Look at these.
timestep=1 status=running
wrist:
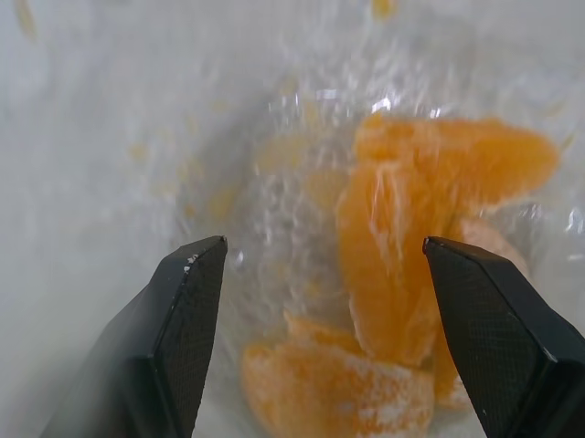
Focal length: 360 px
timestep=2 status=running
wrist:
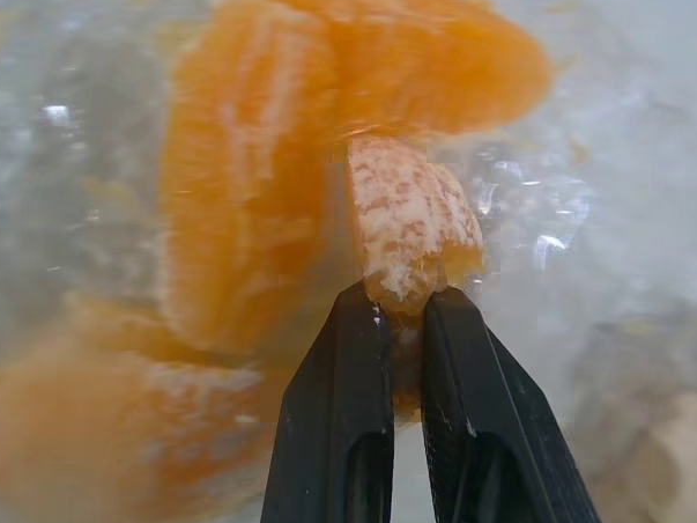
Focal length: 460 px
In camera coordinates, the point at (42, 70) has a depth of 3.5 inches.
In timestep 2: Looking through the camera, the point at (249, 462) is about 3.3 inches away.
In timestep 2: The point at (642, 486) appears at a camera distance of 4.7 inches.
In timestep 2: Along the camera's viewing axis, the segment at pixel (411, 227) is 3.3 inches out.
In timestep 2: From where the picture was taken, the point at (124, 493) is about 3.1 inches away.
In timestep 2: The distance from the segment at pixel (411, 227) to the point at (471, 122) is 1.4 inches.
